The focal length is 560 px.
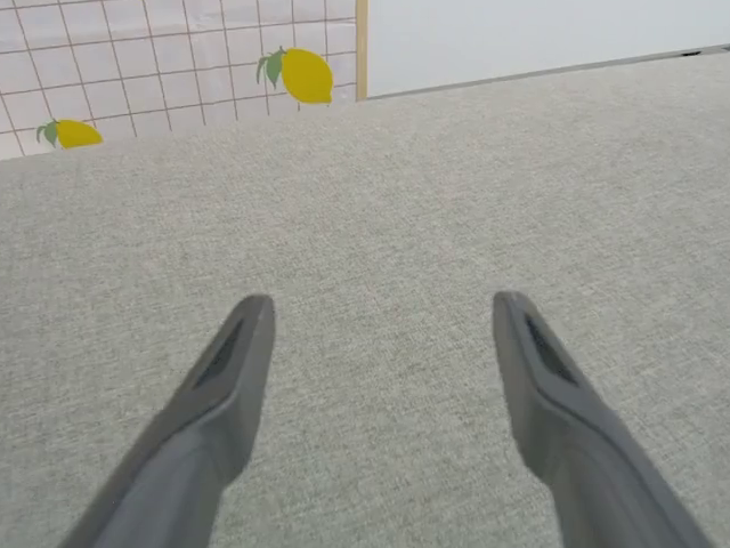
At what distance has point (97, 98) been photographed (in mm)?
751

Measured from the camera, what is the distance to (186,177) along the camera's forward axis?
0.27m

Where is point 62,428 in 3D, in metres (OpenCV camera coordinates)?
(-0.085, 0.043, 0.154)

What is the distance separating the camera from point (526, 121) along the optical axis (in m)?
0.34

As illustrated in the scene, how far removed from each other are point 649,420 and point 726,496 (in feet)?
0.09

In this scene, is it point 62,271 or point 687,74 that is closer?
point 62,271

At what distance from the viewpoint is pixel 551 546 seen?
13.4cm

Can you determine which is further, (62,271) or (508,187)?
(508,187)

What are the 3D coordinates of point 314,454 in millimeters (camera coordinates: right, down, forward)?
(-14, 49, 150)

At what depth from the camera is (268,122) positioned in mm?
335

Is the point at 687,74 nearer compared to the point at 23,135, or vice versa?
the point at 687,74

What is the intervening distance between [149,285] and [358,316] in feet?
0.25

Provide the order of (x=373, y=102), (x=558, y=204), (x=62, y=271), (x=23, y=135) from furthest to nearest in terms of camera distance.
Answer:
1. (x=23, y=135)
2. (x=373, y=102)
3. (x=558, y=204)
4. (x=62, y=271)

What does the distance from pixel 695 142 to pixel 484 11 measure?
0.92 m

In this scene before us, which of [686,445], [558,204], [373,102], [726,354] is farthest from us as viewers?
[373,102]

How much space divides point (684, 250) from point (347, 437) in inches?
6.50

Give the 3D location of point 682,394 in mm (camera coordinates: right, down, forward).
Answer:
(99, 37, 171)

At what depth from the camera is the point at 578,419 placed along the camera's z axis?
0.08 metres

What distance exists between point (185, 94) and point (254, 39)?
127mm

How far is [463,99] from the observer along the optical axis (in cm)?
37.1

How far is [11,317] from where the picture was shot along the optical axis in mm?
187

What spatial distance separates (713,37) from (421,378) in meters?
1.65

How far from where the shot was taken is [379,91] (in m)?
1.11
